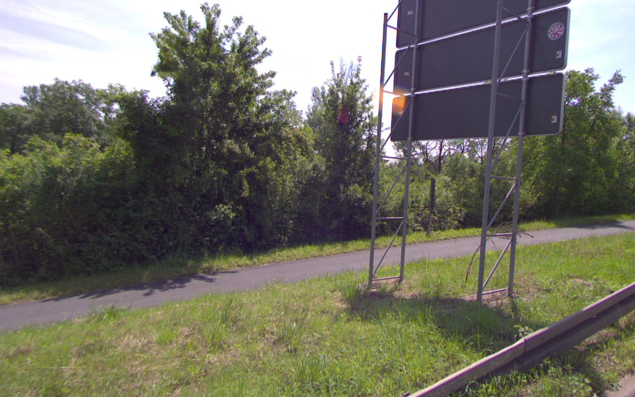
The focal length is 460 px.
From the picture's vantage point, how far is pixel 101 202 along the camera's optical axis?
34.9 feet

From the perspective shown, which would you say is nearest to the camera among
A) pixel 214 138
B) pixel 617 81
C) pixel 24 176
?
pixel 24 176

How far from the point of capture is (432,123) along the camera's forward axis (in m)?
7.35

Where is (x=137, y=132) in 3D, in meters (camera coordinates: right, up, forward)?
(-4.44, 1.57, 11.30)

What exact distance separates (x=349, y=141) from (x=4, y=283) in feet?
32.5

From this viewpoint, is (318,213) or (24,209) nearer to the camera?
(24,209)

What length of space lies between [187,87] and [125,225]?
374 centimetres

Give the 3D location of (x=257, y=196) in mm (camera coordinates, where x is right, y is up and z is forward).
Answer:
(-1653, 65, 12650)

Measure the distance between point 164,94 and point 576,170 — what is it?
1721cm

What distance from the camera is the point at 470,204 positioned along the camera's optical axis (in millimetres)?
18043

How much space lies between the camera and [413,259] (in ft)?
33.4

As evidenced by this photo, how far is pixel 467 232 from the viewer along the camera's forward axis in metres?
15.4

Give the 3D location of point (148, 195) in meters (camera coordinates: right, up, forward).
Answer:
(-4.04, 0.06, 10.96)

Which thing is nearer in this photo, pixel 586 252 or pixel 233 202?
pixel 586 252

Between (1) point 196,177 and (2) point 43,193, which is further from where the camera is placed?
(1) point 196,177

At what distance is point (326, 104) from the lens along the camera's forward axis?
53.0 feet

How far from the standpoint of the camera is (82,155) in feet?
35.6

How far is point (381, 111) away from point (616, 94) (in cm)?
1924

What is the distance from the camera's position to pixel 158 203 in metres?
10.9

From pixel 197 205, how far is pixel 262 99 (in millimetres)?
3689

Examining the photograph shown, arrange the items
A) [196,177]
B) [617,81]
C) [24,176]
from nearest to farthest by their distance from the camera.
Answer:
[24,176], [196,177], [617,81]

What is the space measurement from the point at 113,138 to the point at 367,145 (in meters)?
8.28

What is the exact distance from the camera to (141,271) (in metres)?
10.0
